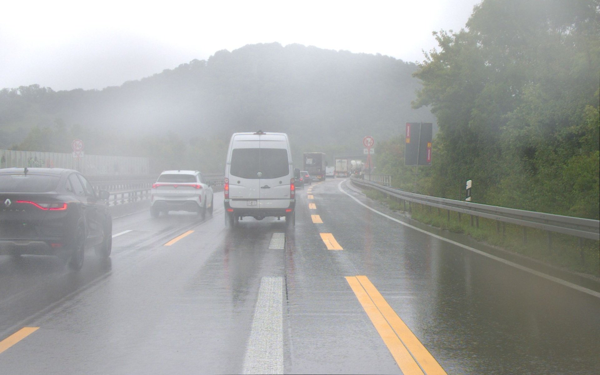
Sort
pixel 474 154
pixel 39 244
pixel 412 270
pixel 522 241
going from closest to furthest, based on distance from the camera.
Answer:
pixel 39 244
pixel 522 241
pixel 474 154
pixel 412 270

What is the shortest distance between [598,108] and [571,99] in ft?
15.1

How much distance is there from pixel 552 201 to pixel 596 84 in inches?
146

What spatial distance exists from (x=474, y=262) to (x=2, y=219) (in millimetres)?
16070

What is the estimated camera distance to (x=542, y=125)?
3814cm

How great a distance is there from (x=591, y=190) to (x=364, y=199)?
39138 millimetres

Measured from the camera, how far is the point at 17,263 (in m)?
14.7

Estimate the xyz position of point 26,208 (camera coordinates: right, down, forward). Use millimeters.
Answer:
(-3737, 342, 14727)

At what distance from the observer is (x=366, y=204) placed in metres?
68.9

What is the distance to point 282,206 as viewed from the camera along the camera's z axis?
2861 centimetres

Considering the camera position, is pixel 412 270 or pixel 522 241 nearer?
pixel 522 241

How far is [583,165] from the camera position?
29339 millimetres

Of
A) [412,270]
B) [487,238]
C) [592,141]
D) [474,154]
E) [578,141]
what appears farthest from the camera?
[412,270]

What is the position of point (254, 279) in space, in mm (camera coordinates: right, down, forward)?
(-1147, 2526, 28516)

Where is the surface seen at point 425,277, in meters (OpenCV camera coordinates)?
(8.16, 5.94, 68.42)

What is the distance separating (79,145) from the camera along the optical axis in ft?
221

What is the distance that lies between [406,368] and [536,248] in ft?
41.8

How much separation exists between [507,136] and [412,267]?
24945 millimetres

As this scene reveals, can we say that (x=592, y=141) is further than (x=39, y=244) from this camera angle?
Yes

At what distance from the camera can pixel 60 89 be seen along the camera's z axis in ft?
219

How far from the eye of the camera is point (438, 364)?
841cm

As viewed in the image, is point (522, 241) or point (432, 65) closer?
point (522, 241)

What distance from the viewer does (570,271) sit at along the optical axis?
1696cm
